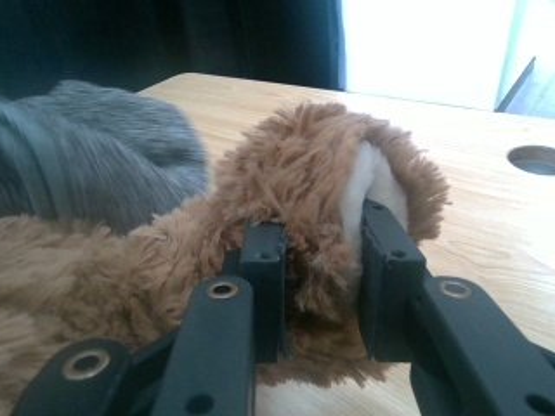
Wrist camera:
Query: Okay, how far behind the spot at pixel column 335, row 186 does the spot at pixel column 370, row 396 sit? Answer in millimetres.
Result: roughly 85mm
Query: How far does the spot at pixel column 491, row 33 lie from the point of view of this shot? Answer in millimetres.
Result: roughly 1515mm
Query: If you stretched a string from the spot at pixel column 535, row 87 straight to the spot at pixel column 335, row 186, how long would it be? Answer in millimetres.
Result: roughly 2234mm
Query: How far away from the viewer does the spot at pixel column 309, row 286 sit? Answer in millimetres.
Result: roughly 88mm
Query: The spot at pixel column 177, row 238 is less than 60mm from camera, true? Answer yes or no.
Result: no
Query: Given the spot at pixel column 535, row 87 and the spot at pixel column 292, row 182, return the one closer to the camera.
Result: the spot at pixel column 292, row 182
